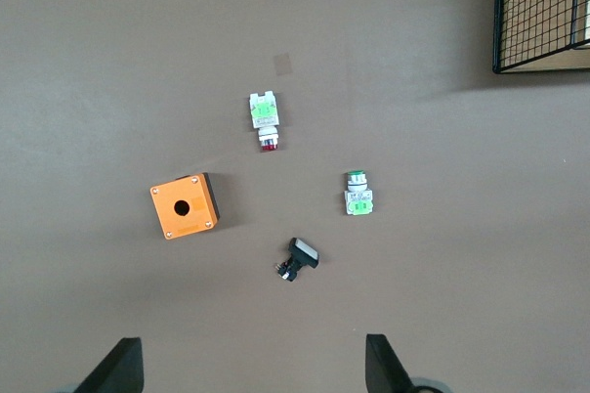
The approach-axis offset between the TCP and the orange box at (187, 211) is 37 centimetres.
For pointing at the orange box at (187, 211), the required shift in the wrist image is up.
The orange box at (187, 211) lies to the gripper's left.
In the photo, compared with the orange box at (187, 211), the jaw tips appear lower.
